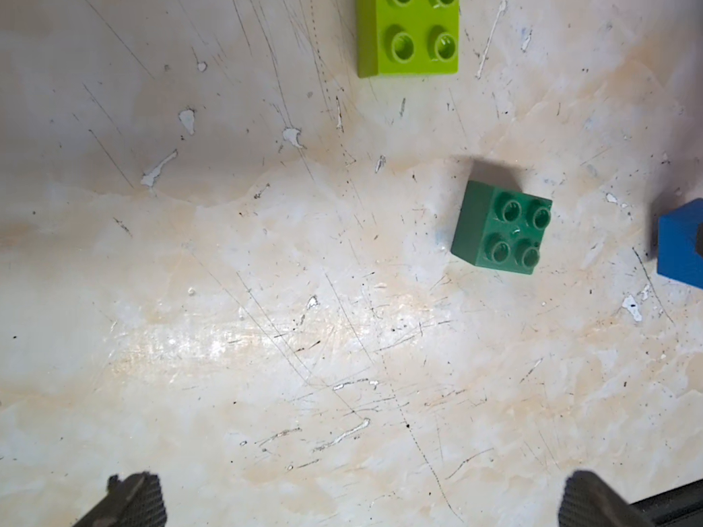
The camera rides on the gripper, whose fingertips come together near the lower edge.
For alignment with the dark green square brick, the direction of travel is right.
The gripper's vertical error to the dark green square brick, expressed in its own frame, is 1.0 centimetres up.
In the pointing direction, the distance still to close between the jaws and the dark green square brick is 10.6 centimetres.
